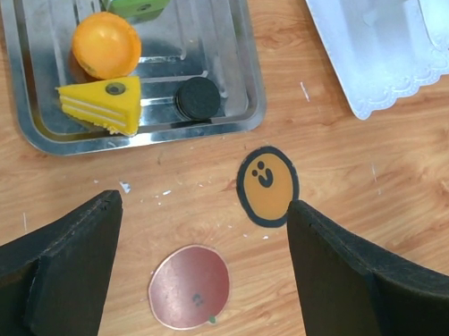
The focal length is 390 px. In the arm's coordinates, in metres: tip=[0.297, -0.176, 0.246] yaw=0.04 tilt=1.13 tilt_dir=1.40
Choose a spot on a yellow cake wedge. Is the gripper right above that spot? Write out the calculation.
Yellow cake wedge: at (102, 103)
Spot straight below the gripper: (102, 223)
Offset right in the image ~ -0.016 m
Offset up in the image ~ 0.100 m
Image right, in the arm's axes = (cos(yaw), sin(yaw)) = (cos(0.04), sin(0.04)) = (0.999, 0.040)
Image up, in the arm's axes = (-sin(yaw), cos(yaw)) = (-0.040, 0.999)
Move = offset right * image right + offset up * image up = -0.016 * (0.999, 0.040) + 0.100 * (-0.040, 0.999) = (-0.020, 0.099) m
New position = tip + move = (0.297, -0.176) + (-0.020, 0.099) = (0.277, -0.077) m
Distance to move = sqrt((-0.020)**2 + 0.099**2) = 0.101 m
Lined up (within 0.02 m)? 0.101 >= 0.02, so no
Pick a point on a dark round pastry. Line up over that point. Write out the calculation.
Dark round pastry: at (197, 96)
Spot straight below the gripper: (102, 223)
Offset right in the image ~ 0.083 m
Offset up in the image ~ 0.132 m
Image right, in the arm's axes = (cos(yaw), sin(yaw)) = (cos(0.04), sin(0.04)) = (0.999, 0.040)
Image up, in the arm's axes = (-sin(yaw), cos(yaw)) = (-0.040, 0.999)
Move = offset right * image right + offset up * image up = 0.083 * (0.999, 0.040) + 0.132 * (-0.040, 0.999) = (0.078, 0.135) m
New position = tip + move = (0.297, -0.176) + (0.078, 0.135) = (0.375, -0.041) m
Distance to move = sqrt(0.078**2 + 0.135**2) = 0.156 m
Lined up already (within 0.02 m)? 0.156 >= 0.02, so no
